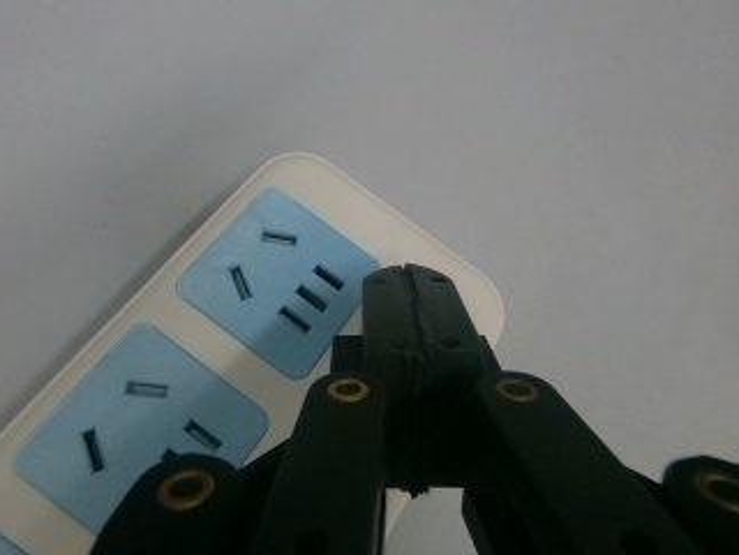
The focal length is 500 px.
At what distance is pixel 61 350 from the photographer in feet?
0.405

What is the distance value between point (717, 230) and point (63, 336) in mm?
219

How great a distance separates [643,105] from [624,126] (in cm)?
1.6

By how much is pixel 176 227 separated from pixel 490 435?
10.8 cm

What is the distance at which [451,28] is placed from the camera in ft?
0.635

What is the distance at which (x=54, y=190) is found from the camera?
0.448ft

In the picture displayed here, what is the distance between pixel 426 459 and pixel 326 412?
0.024 metres

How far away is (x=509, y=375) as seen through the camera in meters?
0.077

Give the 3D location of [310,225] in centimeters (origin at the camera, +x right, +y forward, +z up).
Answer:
(-1.4, 11.8, 1.2)

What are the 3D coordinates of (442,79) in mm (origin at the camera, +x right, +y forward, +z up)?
(26, 183, 72)

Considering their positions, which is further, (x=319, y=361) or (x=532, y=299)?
(x=532, y=299)

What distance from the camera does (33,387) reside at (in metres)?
0.119

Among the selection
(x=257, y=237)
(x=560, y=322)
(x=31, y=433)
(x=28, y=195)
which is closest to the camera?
(x=31, y=433)

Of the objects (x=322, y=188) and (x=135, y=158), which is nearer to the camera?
(x=322, y=188)

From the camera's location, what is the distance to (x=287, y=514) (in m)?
0.051

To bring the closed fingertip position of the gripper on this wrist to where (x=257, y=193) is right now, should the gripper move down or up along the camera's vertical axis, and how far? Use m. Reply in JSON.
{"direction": "up", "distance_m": 0.027}

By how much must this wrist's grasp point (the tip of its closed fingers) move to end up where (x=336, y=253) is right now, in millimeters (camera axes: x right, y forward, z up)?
(-15, 3, 13)

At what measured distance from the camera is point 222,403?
3.91 inches

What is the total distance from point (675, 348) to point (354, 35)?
15.4 cm

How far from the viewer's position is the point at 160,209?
142 millimetres

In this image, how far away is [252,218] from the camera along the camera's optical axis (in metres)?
0.115

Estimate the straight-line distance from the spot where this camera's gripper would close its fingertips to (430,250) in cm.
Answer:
2.0

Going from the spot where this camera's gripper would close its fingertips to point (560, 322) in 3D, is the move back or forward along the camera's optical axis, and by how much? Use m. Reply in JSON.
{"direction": "forward", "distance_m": 0.046}

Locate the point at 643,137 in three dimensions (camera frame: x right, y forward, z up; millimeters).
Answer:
(106, 197, 54)

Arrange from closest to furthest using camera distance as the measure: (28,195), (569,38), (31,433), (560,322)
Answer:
1. (31,433)
2. (28,195)
3. (560,322)
4. (569,38)

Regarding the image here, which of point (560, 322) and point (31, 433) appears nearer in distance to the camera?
point (31, 433)

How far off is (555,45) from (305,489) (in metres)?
0.207
